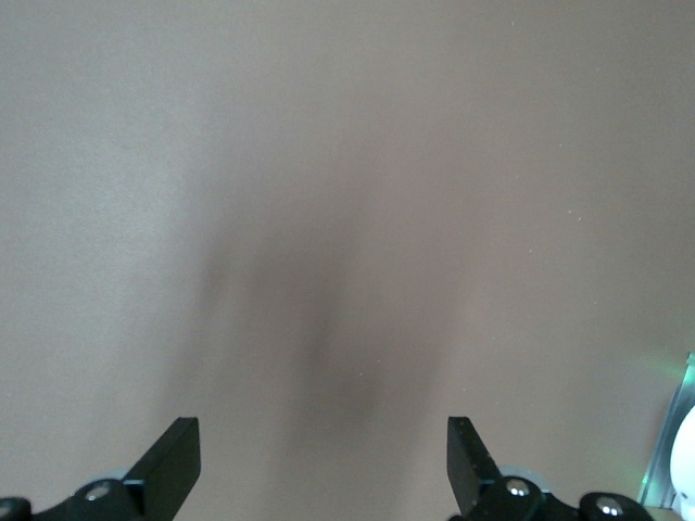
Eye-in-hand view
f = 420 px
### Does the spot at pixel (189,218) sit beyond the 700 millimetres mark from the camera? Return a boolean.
False

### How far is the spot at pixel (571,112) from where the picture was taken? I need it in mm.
405

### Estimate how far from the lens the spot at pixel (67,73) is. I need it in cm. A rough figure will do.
26

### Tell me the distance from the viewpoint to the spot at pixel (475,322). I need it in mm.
389

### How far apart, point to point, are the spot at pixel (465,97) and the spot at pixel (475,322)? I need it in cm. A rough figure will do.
20

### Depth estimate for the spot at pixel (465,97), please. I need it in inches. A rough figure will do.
14

